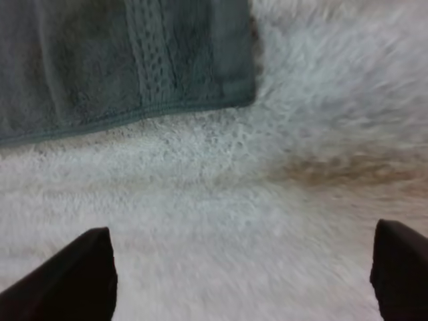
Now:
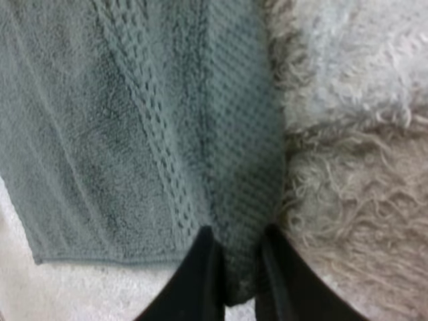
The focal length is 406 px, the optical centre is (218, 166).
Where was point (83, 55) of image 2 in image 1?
out of view
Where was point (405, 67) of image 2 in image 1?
out of view
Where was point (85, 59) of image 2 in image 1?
out of view
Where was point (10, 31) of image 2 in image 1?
out of view
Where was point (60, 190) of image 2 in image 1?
[26, 84]
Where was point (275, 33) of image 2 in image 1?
out of view
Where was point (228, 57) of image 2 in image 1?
out of view
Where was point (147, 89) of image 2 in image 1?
out of view
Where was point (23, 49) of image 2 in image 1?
out of view
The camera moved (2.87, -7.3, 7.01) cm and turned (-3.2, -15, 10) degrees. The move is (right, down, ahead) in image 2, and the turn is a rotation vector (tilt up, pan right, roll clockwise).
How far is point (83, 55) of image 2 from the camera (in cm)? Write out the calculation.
Same point in image 1: out of view, so can't triangulate
Depth by eye ≈ 17.0 cm
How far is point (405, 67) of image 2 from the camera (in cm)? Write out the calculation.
Same point in image 1: out of view, so can't triangulate
Depth by eye ≈ 8.7 cm
